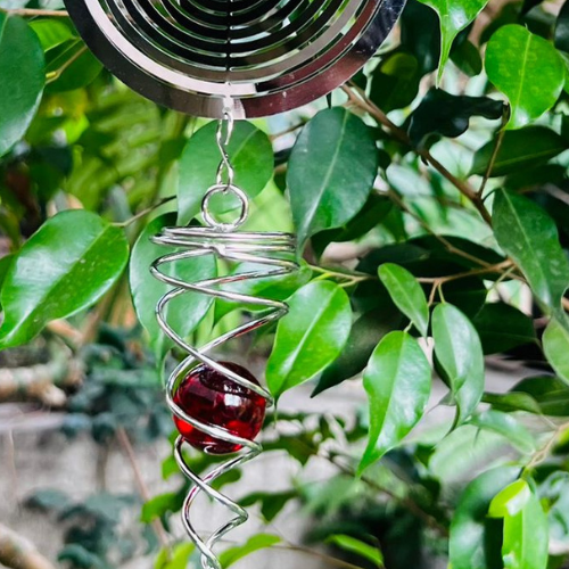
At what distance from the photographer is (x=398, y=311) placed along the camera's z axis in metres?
0.68

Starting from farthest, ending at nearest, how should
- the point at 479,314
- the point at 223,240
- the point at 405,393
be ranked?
the point at 479,314, the point at 405,393, the point at 223,240

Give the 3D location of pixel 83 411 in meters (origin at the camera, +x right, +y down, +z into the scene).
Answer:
(-0.38, 0.24, 1.98)

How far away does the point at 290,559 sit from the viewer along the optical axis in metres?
2.15

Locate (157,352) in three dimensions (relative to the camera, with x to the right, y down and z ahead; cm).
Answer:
(-7, 4, 59)

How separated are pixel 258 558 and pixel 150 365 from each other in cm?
43

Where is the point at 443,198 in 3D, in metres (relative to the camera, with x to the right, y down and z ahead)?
(0.16, -0.09, 1.12)

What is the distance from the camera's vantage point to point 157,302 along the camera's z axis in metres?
0.55

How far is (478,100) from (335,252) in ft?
3.74

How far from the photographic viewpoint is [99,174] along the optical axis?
4.47 ft

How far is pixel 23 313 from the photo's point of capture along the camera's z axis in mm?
500

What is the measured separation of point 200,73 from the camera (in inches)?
19.2

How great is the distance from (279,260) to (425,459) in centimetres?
57

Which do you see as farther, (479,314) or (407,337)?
(479,314)

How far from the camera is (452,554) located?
684 millimetres

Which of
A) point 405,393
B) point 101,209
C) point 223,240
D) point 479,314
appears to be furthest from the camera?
point 101,209

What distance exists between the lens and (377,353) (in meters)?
0.57

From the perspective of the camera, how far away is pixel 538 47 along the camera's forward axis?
1.74 ft

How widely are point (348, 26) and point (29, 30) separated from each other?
0.16 metres

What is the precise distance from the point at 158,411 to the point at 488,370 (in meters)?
0.67

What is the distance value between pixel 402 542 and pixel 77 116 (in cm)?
124

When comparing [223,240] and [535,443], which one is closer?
[223,240]
